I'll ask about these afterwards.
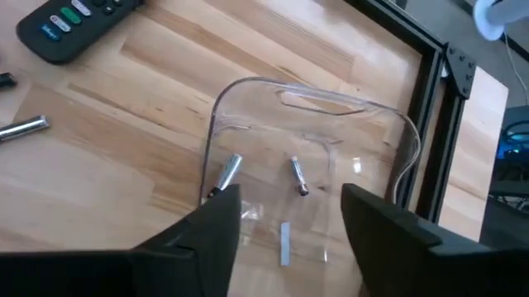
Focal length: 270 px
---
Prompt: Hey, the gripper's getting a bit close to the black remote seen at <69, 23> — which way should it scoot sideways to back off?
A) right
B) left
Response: A

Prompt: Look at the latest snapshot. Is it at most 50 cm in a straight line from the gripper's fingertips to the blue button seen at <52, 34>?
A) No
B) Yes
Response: B

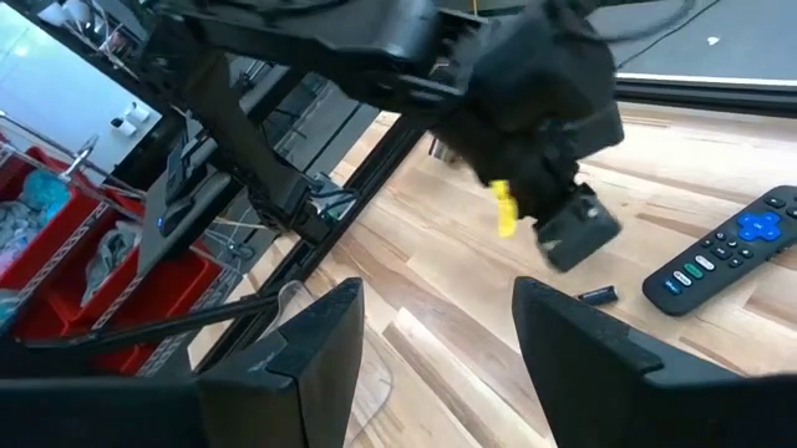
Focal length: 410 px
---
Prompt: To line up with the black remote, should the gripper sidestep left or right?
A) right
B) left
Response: A

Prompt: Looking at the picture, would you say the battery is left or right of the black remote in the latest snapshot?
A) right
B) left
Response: B

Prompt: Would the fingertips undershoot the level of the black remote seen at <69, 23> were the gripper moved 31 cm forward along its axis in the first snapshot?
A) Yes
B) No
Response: B

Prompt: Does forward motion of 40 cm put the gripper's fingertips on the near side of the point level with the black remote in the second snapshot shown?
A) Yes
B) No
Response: B

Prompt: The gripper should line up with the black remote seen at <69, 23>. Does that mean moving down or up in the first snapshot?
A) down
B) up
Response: B

